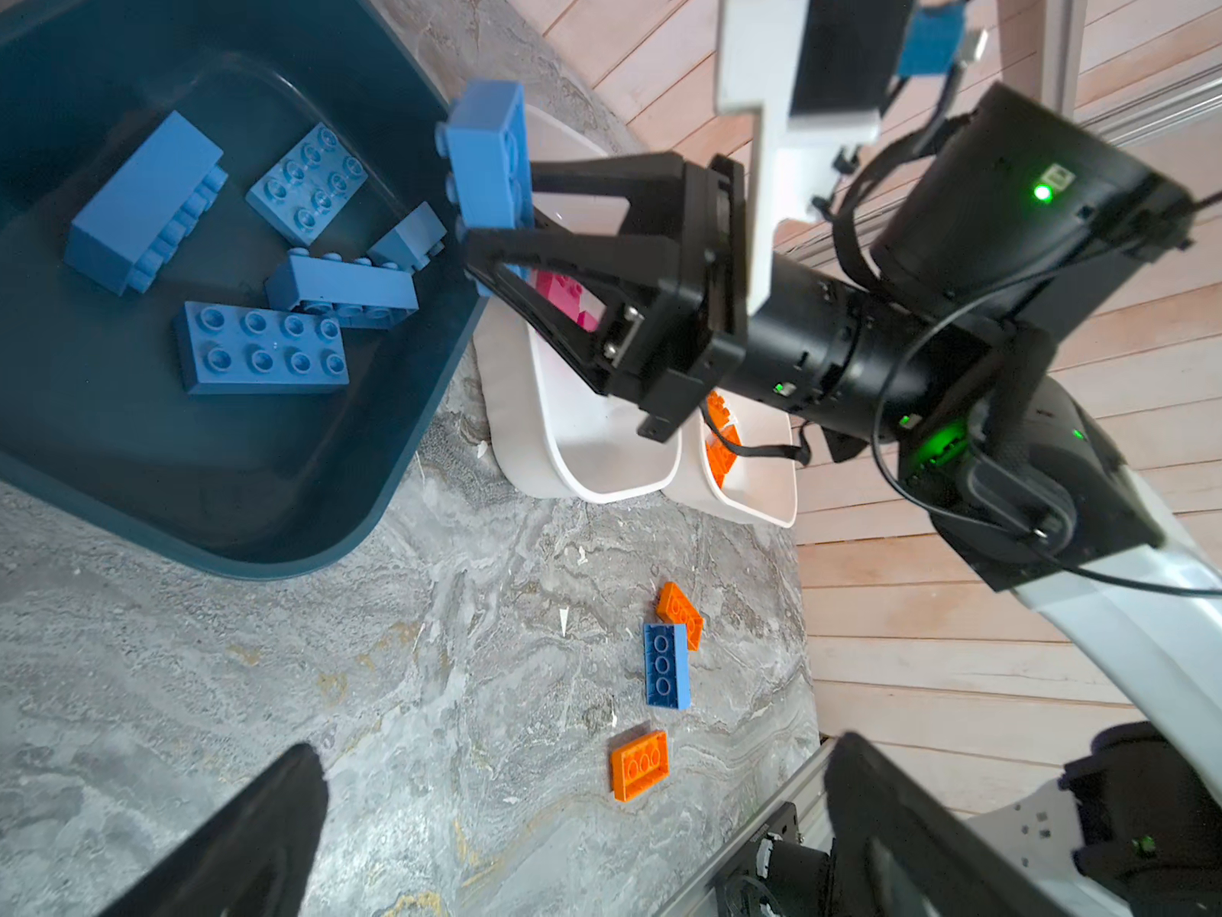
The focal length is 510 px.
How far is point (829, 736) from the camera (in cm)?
80.0
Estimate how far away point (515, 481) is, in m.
0.34
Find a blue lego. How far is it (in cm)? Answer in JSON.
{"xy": [133, 224], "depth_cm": 18.9}
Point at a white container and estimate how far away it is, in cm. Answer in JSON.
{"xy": [774, 494], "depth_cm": 62.0}
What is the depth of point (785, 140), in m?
0.14
